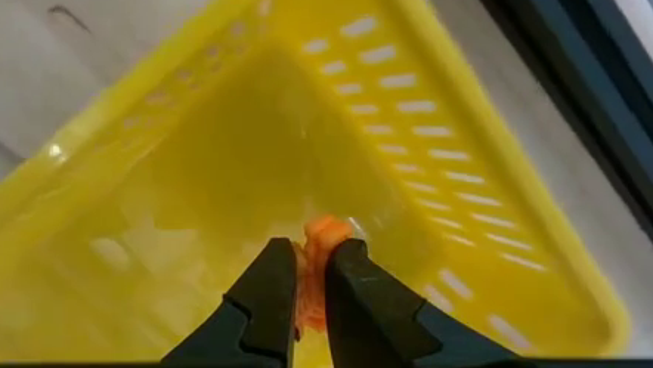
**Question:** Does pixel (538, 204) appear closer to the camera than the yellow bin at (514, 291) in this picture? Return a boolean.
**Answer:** true

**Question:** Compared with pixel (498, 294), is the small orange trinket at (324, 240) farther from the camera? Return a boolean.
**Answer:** false

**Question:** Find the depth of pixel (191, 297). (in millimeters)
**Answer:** around 144 millimeters

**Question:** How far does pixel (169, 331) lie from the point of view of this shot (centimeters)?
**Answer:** around 14.5 centimeters

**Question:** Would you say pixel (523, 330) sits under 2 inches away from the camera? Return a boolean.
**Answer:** false

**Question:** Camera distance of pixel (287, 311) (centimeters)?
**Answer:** around 7.1 centimeters

